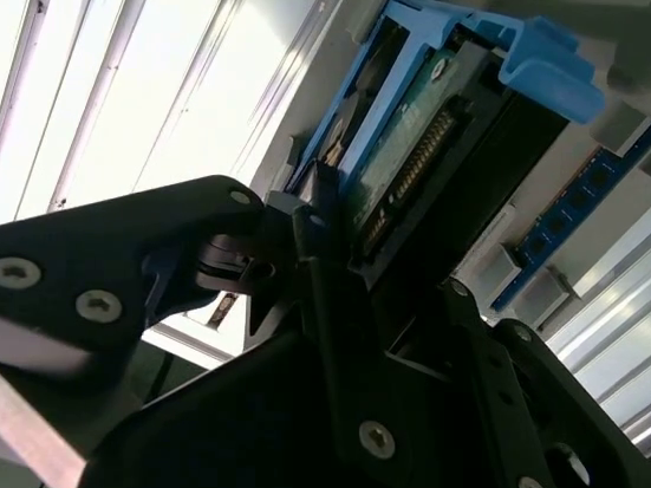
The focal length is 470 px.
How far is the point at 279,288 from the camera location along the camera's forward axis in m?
0.113

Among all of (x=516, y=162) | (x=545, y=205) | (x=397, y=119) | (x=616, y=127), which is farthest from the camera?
(x=545, y=205)

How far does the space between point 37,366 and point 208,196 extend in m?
0.050

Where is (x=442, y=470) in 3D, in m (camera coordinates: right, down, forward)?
(0.018, 0.035, 0.073)

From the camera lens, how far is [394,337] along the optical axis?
12.3 cm

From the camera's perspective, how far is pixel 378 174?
12.4 cm

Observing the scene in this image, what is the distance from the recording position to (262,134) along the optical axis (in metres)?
0.259

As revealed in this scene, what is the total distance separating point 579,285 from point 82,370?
31.4 cm

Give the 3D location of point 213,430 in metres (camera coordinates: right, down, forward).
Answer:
(-0.015, 0.025, 0.063)

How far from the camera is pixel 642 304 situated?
310 millimetres

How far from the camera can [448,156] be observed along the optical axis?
9.9 cm

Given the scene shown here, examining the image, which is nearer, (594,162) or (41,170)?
(594,162)

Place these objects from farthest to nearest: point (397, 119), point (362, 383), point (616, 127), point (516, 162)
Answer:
point (616, 127), point (397, 119), point (516, 162), point (362, 383)

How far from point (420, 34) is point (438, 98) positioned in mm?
38

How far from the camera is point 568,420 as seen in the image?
0.101 m

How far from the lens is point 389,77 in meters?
0.145

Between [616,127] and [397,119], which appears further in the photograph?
[616,127]

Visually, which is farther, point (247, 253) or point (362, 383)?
point (247, 253)

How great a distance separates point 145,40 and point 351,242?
0.183m

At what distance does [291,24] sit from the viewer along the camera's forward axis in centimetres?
23.1

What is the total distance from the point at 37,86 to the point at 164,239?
221 millimetres

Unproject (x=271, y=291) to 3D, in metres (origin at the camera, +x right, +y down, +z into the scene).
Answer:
(-0.013, 0.011, 0.113)

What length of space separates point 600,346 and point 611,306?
1.41 inches
